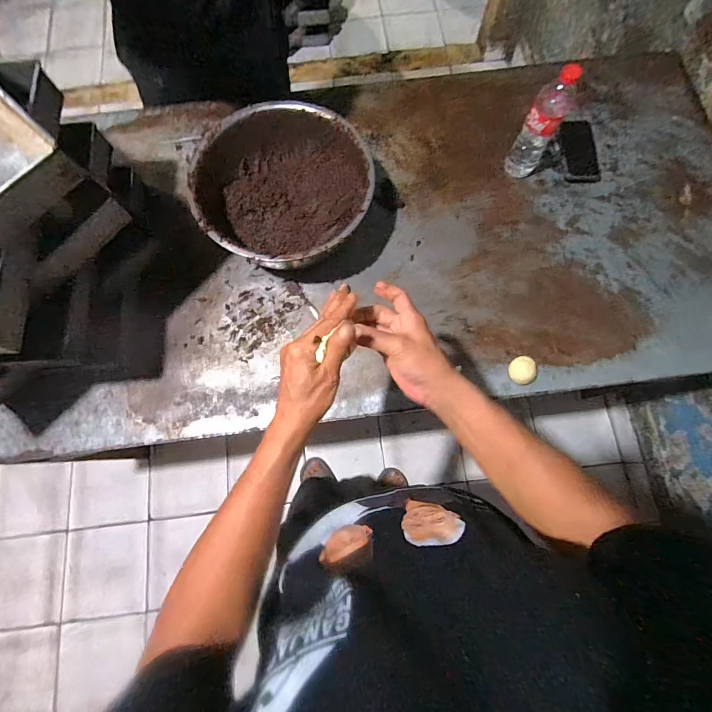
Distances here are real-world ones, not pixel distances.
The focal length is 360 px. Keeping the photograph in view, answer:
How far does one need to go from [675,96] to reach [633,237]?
14.44 inches

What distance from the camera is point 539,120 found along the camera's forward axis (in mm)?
702

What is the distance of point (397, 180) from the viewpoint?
0.836 m

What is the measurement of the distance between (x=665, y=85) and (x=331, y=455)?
143.6cm

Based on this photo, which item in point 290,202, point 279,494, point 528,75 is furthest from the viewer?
point 528,75

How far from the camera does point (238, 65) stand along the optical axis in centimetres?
87.5

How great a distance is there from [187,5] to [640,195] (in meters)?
1.072

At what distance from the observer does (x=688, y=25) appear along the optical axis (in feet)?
3.290

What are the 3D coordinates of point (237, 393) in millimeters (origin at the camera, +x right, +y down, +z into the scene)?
(-233, 73, 716)

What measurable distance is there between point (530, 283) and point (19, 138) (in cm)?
90.8

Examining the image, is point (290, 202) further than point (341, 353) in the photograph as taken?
Yes

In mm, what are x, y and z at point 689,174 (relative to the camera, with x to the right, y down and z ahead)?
(757, -412, 825)

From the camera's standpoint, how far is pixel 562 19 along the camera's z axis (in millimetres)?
1488

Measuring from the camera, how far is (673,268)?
2.584 ft

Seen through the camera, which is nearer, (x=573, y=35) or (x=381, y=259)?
(x=381, y=259)

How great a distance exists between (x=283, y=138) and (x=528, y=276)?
615mm

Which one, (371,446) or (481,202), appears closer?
(481,202)

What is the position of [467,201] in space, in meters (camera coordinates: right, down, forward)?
(0.250, -0.347, 0.818)

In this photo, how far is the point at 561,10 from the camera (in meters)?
1.479

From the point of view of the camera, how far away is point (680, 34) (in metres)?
1.022

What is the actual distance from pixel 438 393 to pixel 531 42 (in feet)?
6.852

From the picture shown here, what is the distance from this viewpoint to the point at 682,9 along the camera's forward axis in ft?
3.339

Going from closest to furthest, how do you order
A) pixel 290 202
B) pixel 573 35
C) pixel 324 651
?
pixel 324 651 < pixel 290 202 < pixel 573 35
